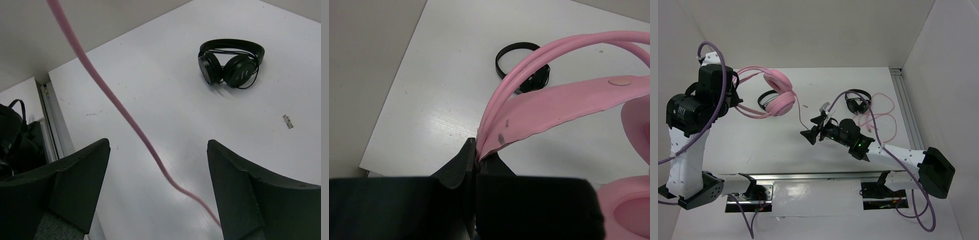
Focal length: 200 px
Please report the distance between the lens and pixel column 366, row 175.
[A] 58.3 in [B] 95.4 in [C] 35.6 in [D] 21.7 in
=> [D] 21.7 in
how far apart pixel column 394, row 147 and pixel column 428, row 64
[A] 5.2 in [B] 10.2 in
=> [B] 10.2 in
I need to know if pixel column 552, row 102 is closer than 3.3 in to the camera.
[A] Yes [B] No
=> [B] No
How big is the depth gap between pixel column 428, row 64 and pixel column 358, row 84?
[A] 5.4 in [B] 8.7 in
=> [A] 5.4 in
Is pixel column 394, row 147 out past 40 in from the camera?
[A] Yes [B] No
=> [B] No
